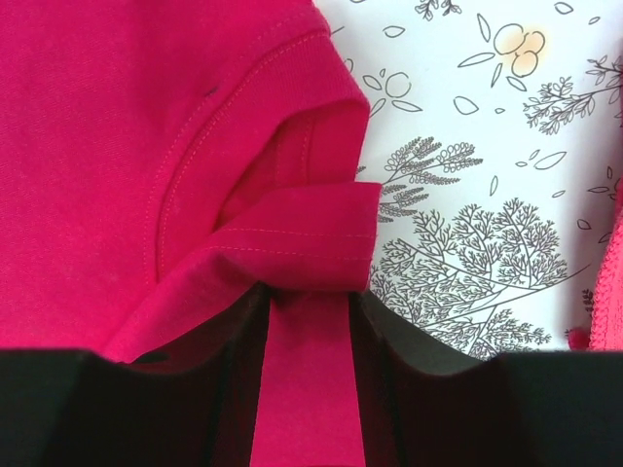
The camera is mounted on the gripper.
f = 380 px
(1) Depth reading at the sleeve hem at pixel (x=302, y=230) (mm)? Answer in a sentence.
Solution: From the lens, the sleeve hem at pixel (x=302, y=230) is about 124 mm away.
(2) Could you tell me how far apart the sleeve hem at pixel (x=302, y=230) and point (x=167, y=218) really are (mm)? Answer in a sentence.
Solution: The segment joining the sleeve hem at pixel (x=302, y=230) and point (x=167, y=218) has a length of 49 mm.
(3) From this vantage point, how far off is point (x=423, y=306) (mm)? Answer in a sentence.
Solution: Point (x=423, y=306) appears at a camera distance of 160 mm.
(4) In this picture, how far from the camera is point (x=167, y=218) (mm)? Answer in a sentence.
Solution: The distance between the camera and point (x=167, y=218) comes out to 134 mm.
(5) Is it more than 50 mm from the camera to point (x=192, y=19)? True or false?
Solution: True.
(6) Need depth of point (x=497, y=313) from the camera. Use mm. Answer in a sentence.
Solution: The estimated depth of point (x=497, y=313) from the camera is 163 mm.
